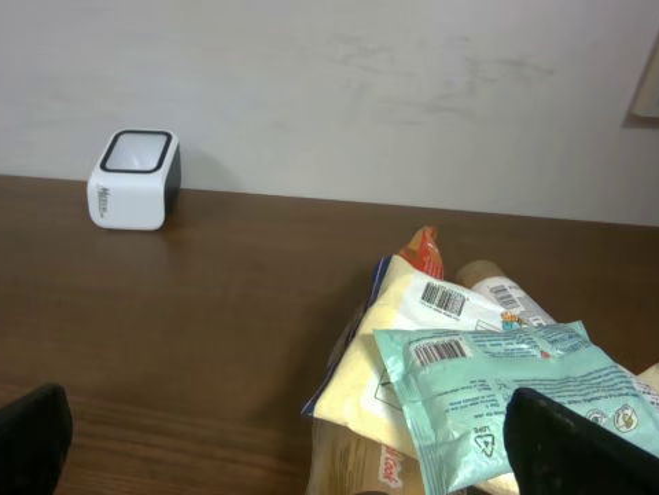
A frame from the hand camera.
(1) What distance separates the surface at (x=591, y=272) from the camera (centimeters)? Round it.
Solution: ~50 cm.
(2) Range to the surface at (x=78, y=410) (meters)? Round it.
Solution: ~0.28 m.
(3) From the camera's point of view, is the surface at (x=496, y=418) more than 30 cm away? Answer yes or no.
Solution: No.
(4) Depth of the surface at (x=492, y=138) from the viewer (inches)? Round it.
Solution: ~23 in.
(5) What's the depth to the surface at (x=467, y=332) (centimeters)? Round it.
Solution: ~25 cm.
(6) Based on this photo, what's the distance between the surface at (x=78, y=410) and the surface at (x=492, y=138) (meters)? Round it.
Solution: ~0.53 m.
